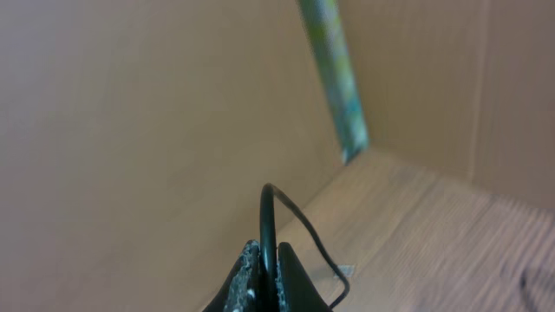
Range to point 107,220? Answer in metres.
approx. 0.364 m
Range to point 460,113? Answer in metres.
approx. 0.407 m
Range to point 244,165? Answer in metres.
approx. 0.461 m
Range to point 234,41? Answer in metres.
approx. 0.386 m
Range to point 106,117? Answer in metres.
approx. 0.328 m
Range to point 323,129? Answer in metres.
approx. 0.538 m
